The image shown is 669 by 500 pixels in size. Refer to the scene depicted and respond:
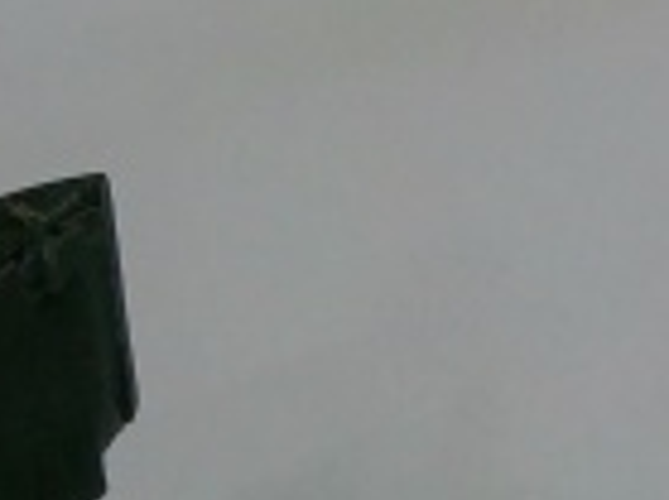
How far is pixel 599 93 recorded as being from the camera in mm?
270

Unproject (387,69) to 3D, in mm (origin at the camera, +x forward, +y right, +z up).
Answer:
(286, 15, 49)

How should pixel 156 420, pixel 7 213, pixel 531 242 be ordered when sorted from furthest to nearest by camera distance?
pixel 531 242 → pixel 156 420 → pixel 7 213

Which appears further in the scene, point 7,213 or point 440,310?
point 440,310

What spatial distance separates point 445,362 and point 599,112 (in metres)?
0.091

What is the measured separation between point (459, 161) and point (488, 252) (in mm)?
33

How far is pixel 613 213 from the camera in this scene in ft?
0.775

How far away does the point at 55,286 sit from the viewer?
0.279 feet

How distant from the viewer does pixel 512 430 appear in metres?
0.198

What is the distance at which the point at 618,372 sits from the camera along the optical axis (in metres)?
0.204

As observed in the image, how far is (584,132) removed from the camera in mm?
259

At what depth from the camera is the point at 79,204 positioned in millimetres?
90

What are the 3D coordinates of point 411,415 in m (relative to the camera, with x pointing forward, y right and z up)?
(0.203, 0.015, -0.032)

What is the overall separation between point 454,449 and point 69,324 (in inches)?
4.77

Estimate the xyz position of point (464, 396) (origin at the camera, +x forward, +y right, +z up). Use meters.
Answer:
(0.204, 0.026, -0.028)

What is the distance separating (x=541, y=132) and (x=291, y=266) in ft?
0.243

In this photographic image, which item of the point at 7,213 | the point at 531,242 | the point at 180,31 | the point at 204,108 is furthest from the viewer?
the point at 180,31

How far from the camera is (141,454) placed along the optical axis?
20.4cm

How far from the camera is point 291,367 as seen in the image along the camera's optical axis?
0.704ft

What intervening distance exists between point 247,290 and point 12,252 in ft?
0.487

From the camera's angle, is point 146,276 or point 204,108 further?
point 204,108

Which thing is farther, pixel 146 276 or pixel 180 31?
pixel 180 31

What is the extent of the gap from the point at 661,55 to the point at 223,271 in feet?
0.447
